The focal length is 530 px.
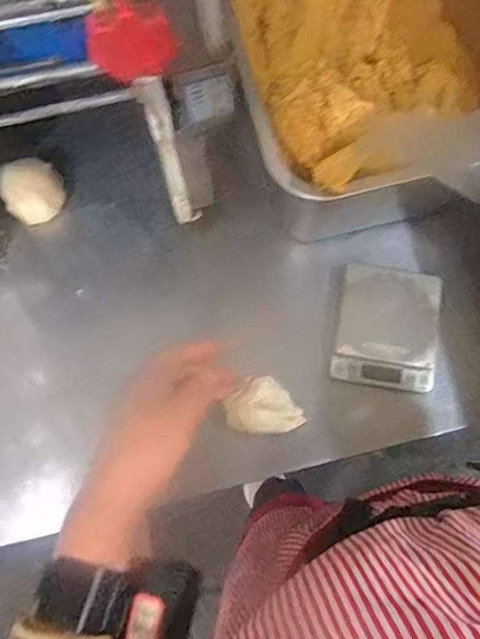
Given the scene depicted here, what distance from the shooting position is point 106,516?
33.2 centimetres

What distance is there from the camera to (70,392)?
0.573 meters

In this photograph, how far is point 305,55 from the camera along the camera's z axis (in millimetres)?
583

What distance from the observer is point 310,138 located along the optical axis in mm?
465

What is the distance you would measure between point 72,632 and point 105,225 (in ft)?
1.364

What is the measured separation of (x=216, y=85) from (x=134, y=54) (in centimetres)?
12.5

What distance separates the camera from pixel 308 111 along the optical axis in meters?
0.466

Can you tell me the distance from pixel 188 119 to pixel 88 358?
0.936ft

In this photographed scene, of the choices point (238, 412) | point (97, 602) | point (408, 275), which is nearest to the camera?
point (97, 602)

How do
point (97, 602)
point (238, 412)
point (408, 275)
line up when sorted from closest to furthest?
point (97, 602) < point (238, 412) < point (408, 275)

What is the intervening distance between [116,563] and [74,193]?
418 mm

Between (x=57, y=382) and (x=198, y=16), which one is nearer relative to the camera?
(x=198, y=16)

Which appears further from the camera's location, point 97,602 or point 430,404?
point 430,404

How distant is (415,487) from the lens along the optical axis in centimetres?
46.6

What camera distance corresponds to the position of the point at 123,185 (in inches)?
23.72

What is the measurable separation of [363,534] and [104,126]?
49.4cm

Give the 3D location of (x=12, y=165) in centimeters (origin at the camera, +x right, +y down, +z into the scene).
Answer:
(-23.8, -16.1, 57.3)

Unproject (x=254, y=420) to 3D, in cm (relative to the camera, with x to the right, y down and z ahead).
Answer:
(1.4, 9.6, 50.1)

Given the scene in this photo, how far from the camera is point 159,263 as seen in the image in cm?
60.0

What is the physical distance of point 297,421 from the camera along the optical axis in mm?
523

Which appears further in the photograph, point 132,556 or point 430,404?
point 430,404

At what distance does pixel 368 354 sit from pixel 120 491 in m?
0.299

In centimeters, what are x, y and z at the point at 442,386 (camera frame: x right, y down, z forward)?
(20.9, 6.9, 53.7)
